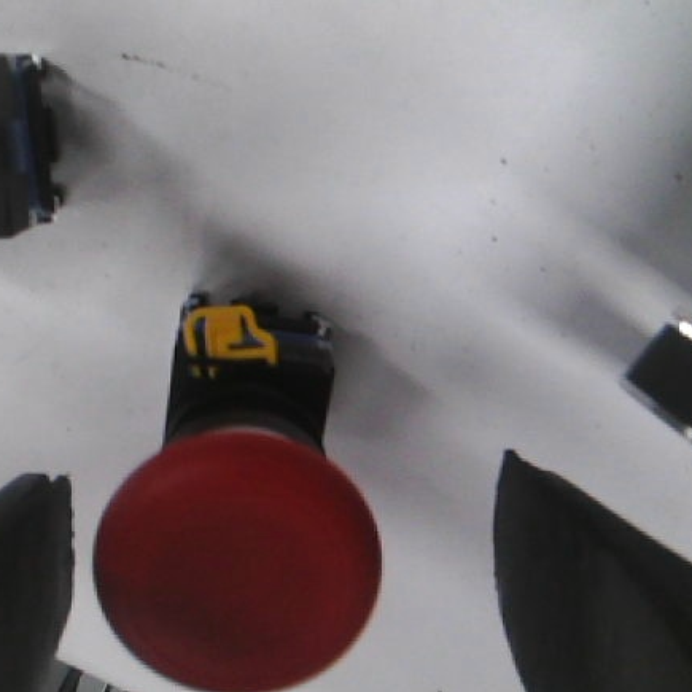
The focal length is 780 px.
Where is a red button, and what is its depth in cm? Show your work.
Position in the image: (239, 568)
Edges: (114, 500), (363, 624)
Size in pixels = √((363 - 114)² + (624 - 500)²) = 278 px
True size ≈ 3.7 cm
Distance = focal length · true size / size in pixels = 780 · 3.7 / 278 = 10.4 cm
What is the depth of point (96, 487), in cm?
18.1
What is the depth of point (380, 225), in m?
0.165
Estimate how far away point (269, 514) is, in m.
0.098
